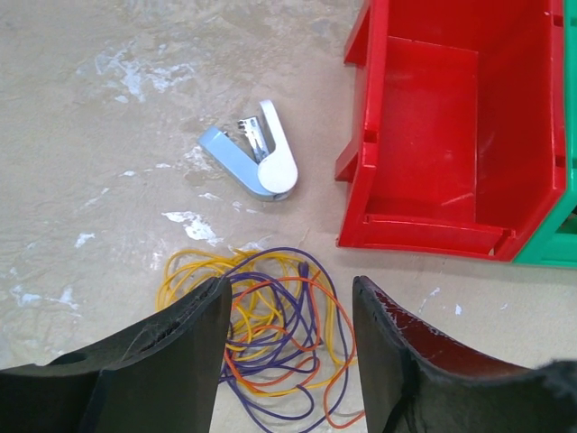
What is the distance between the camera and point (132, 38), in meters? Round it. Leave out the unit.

0.28

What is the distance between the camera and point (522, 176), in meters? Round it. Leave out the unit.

0.24

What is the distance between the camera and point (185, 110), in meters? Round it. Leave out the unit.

0.28

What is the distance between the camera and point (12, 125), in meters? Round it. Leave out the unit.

0.27

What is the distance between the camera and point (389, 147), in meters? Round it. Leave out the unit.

0.29

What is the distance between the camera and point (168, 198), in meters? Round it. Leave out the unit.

0.27

